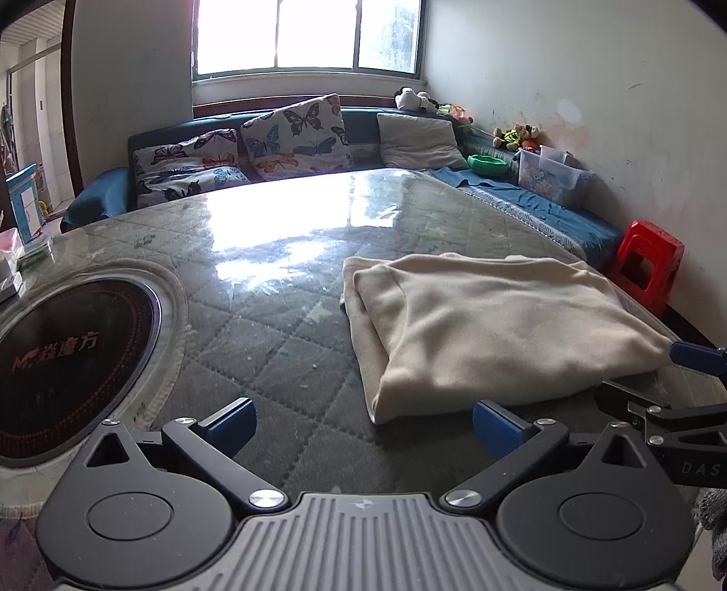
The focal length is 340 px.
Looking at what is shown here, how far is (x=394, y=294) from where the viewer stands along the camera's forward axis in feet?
0.790

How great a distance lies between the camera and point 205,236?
0.369 m

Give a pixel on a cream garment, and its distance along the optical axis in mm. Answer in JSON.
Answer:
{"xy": [491, 328], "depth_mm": 215}

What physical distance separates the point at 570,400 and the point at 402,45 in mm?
3419

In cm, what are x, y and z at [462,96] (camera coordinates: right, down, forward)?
(82.1, -188.2, 230.6)

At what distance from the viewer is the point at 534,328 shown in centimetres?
22.2

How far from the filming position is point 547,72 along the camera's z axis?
1.535m

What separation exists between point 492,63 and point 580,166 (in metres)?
1.089

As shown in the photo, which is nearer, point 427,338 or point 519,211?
point 427,338

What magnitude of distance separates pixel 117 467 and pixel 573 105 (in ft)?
7.936

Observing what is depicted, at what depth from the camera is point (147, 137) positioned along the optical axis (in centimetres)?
140.4

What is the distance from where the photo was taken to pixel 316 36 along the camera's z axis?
207.1 cm

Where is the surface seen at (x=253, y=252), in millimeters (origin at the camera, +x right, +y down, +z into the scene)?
(-116, -70, 336)

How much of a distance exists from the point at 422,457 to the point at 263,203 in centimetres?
41.9

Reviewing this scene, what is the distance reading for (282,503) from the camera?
0.061 m

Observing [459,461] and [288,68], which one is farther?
[288,68]

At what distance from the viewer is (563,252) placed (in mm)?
391

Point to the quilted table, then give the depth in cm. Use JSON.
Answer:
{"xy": [273, 318], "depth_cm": 25.0}

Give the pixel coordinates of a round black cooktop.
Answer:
(59,355)

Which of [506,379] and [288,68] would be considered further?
[288,68]
